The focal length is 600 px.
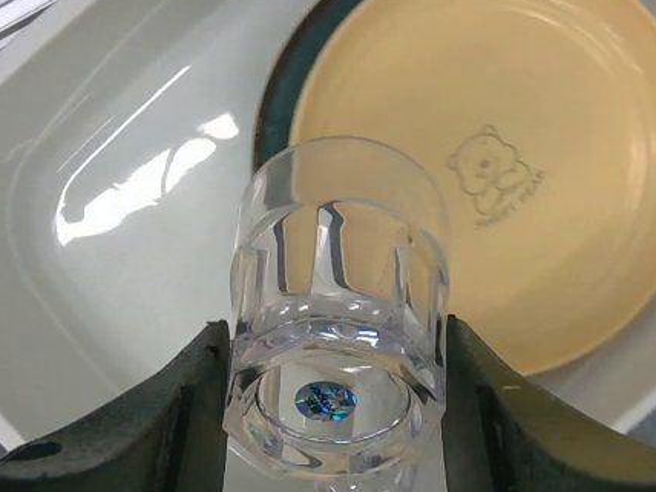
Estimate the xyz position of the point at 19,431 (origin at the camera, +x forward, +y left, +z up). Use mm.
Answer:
(232, 119, -71)

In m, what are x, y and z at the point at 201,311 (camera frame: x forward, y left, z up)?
(0.309, 0.064, -0.034)

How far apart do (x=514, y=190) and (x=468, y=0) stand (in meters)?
0.094

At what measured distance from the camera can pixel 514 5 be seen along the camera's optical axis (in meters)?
0.280

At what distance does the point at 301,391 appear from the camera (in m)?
0.120

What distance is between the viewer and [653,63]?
0.930ft

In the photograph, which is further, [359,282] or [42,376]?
[42,376]

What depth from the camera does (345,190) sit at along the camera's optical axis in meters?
0.143

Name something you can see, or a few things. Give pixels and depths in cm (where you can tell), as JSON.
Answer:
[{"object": "dark dish", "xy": [281, 85], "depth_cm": 26.9}, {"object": "held glass", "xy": [339, 261]}]

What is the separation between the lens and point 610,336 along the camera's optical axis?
0.292m

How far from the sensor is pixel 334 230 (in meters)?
0.133

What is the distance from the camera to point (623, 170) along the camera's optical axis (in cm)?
30.0

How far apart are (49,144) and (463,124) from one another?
0.195 metres

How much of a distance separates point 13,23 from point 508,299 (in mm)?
275

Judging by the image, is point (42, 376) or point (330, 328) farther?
point (42, 376)

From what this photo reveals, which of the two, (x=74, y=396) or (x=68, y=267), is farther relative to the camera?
(x=68, y=267)

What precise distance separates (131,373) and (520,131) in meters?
0.231

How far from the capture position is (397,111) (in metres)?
0.289
